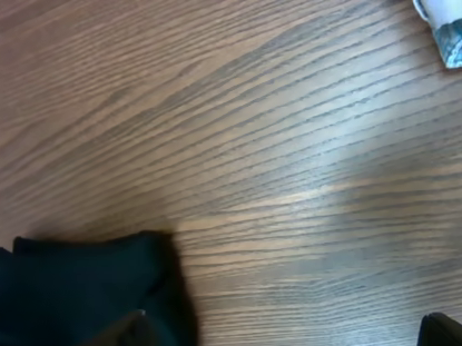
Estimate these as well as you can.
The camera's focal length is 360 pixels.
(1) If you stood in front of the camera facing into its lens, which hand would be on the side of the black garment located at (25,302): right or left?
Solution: right
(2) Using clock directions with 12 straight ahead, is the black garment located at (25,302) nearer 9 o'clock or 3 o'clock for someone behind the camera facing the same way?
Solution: 9 o'clock
